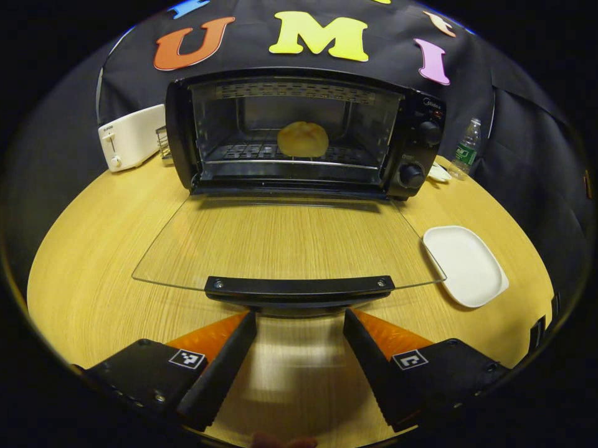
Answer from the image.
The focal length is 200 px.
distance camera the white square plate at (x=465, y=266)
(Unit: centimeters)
Somewhere near 18 cm.

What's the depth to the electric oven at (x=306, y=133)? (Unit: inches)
9 in or so.

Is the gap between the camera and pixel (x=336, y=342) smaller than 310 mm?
Yes.

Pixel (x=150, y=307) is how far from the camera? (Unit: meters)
Depth: 0.13 m.

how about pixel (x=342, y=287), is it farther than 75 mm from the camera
Yes.

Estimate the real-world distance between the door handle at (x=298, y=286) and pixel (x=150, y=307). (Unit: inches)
6 in

